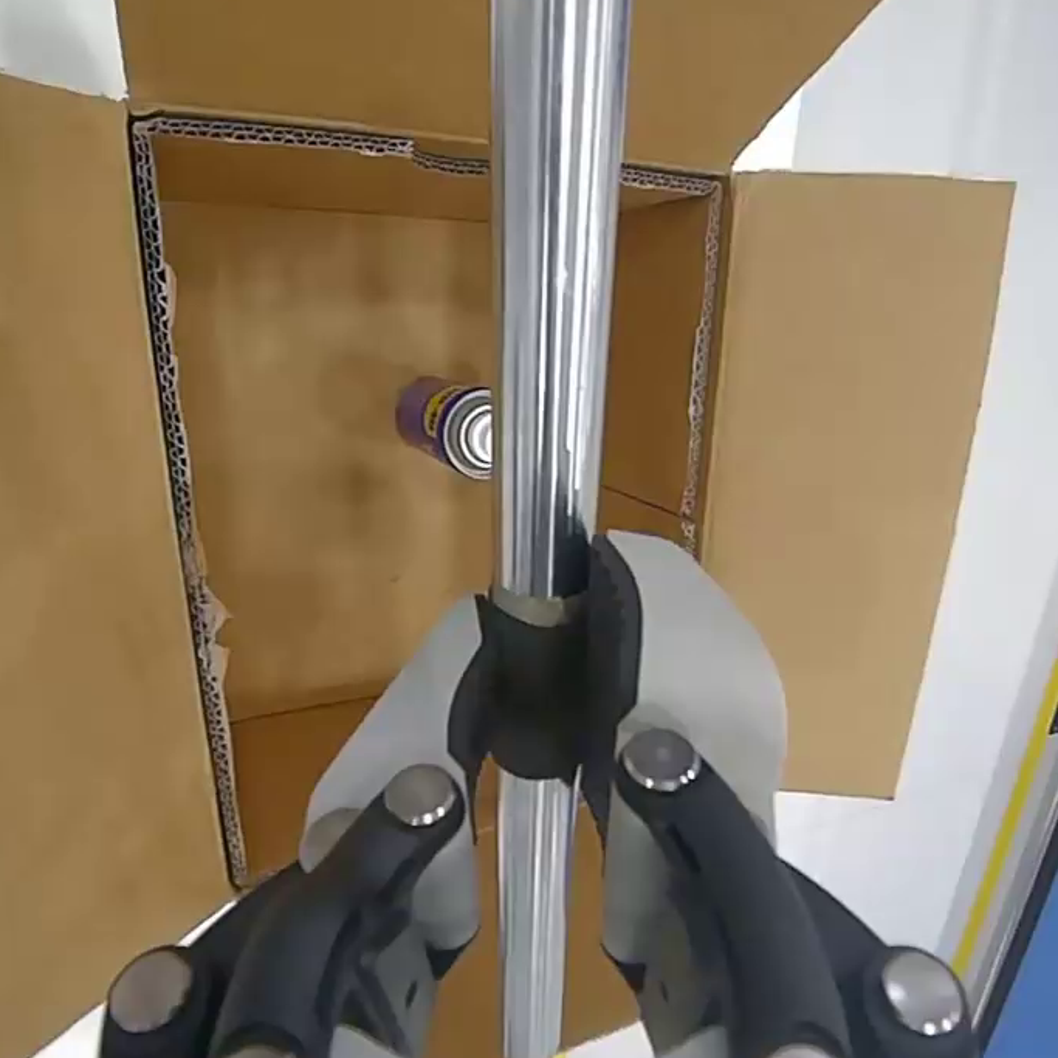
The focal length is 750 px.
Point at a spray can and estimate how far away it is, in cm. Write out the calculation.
Pixel: (445, 420)
Edges: (439, 460), (455, 382)
Apparent span = √((455 − 439)² + (460 − 382)²) = 80 px
Physical span ≈ 4.1 cm
Distance from the camera = focal length × physical span ÷ apparent span = 750 × 4.1 ÷ 80 = 38.4 cm
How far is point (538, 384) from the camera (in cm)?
11.0
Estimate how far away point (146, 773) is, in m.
0.269
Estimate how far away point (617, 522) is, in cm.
43.4
